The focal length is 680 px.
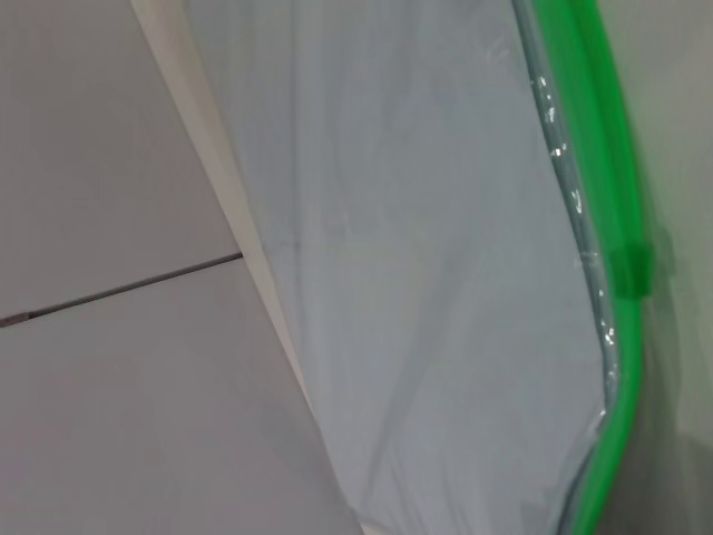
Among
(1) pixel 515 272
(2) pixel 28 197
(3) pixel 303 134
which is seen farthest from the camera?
(2) pixel 28 197

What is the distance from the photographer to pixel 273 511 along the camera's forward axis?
1.110 ft

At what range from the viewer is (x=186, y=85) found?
0.39 m

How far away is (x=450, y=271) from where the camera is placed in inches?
9.05

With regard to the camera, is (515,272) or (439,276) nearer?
(515,272)

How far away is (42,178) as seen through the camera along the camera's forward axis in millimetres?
368

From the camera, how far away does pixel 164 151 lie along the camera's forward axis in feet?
1.29

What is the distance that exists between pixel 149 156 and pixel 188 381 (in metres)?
0.13

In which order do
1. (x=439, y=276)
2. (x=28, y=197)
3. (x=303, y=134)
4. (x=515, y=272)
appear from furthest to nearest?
1. (x=28, y=197)
2. (x=303, y=134)
3. (x=439, y=276)
4. (x=515, y=272)

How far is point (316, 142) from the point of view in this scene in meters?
0.28

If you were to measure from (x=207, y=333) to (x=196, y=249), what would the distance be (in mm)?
49

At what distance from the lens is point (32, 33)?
0.39 meters

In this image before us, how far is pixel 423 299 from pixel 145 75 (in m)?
0.25

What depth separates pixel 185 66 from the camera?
0.39m

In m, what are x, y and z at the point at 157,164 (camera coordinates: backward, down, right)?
(-0.389, -0.061, -0.109)

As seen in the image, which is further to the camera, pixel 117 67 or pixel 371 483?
pixel 117 67

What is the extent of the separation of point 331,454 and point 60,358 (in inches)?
5.71

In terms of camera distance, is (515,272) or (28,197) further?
(28,197)

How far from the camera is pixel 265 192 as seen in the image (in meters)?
0.34

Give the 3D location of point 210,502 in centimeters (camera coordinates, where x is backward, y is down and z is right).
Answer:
(-33.3, 11.3, -6.8)

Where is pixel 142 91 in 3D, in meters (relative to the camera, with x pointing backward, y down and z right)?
(-0.403, -0.105, -0.122)

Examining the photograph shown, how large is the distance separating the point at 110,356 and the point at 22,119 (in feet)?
0.47

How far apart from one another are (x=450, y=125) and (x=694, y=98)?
0.08 m
